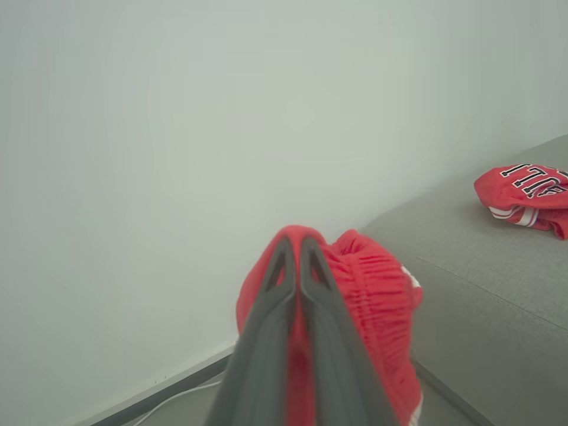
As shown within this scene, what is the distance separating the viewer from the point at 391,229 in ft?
1.964

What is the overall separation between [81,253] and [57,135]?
0.690 ft

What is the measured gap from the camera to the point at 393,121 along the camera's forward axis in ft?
2.541

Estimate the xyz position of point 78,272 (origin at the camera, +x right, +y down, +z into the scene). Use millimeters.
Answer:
(-385, 112, 553)

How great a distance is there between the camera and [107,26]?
18.12 inches

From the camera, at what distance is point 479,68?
83.4cm

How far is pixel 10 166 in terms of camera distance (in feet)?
1.512

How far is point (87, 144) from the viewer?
1.636 feet

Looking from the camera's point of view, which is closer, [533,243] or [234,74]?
[533,243]

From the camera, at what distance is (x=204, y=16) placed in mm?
513

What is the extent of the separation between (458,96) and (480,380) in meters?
0.783

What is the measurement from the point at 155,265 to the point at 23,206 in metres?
0.241

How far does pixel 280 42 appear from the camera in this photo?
582 millimetres

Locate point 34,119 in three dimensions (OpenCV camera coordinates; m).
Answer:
(-0.384, -0.144, 0.456)

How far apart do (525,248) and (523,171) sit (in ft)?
0.471

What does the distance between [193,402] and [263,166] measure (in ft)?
1.932

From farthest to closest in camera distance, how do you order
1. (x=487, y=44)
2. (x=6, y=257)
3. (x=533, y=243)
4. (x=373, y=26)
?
(x=487, y=44), (x=373, y=26), (x=6, y=257), (x=533, y=243)

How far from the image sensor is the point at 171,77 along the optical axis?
0.523 metres

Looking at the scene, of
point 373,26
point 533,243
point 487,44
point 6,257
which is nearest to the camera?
point 533,243

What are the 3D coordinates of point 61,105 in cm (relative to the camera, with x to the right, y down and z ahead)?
(-34.7, -16.9, 46.7)

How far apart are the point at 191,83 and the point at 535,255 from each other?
0.643 metres

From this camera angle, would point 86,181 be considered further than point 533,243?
Yes
